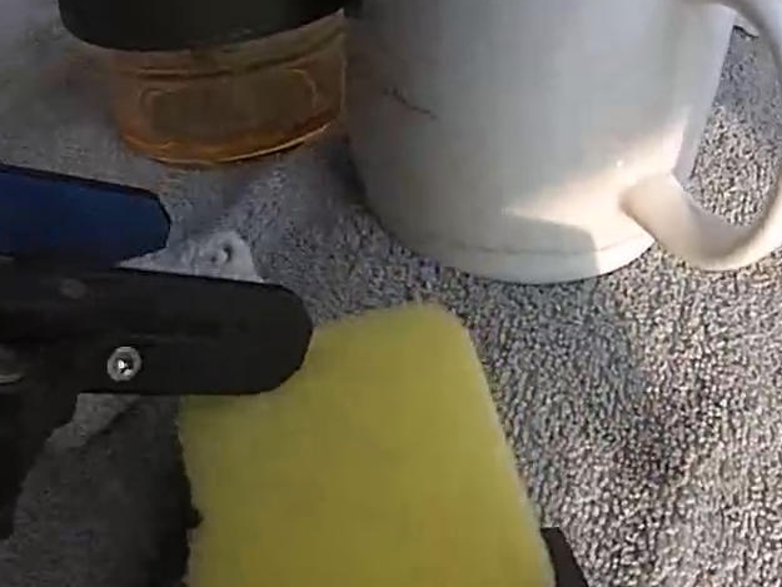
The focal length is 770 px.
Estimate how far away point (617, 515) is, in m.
0.136
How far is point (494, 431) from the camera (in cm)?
11.7
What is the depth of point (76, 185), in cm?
15.3
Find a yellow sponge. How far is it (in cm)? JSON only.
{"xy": [370, 578], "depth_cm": 10.1}
